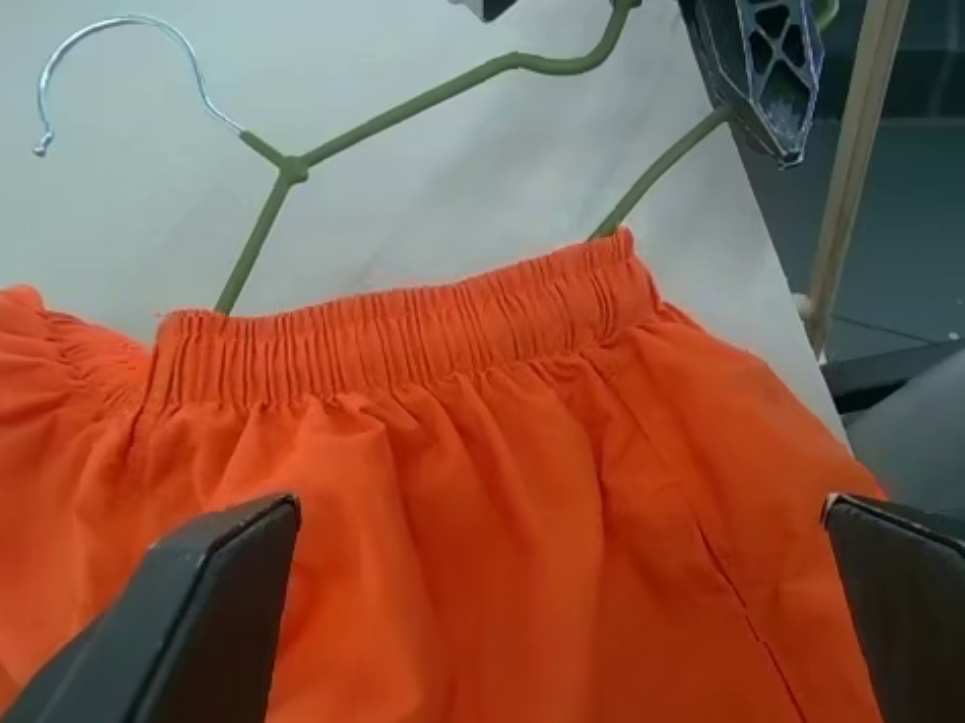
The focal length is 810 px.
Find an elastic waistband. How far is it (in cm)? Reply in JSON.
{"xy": [563, 301], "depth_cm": 23.2}
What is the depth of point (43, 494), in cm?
21.4
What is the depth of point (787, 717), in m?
0.167
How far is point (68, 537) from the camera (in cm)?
20.6
